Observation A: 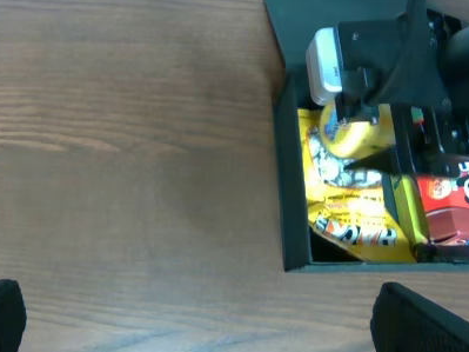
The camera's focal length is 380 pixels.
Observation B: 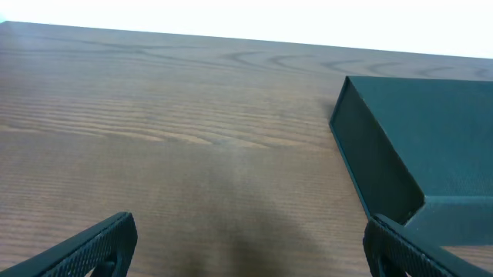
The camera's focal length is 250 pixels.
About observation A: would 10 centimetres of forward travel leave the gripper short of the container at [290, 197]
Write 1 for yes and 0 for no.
1
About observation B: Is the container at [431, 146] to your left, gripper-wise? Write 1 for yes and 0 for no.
0
